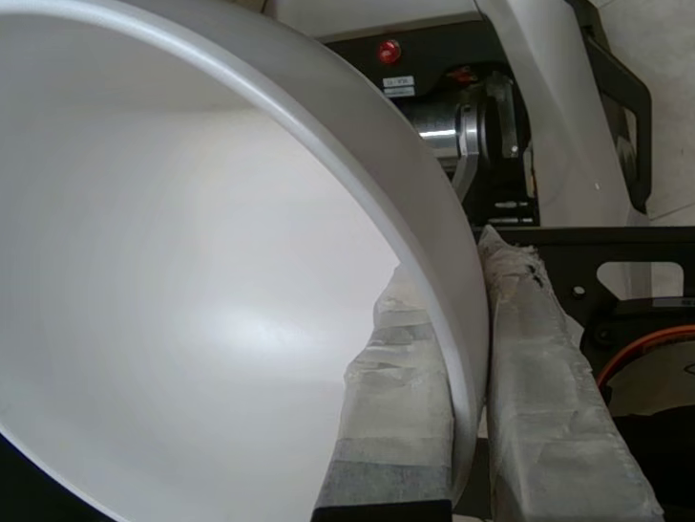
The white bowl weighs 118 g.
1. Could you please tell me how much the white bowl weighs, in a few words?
118 g
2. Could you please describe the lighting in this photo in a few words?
Dim, with a soft glare
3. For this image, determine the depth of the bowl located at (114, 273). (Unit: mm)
About 195 millimeters
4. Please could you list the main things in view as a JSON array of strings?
["large white bowl", "two tape-wrapped gripper fingers", "black and white machinery", "red button or light", "metal cylinder", "orange ring-shaped edge", "pale tiled surface"]
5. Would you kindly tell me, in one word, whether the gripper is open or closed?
Closed
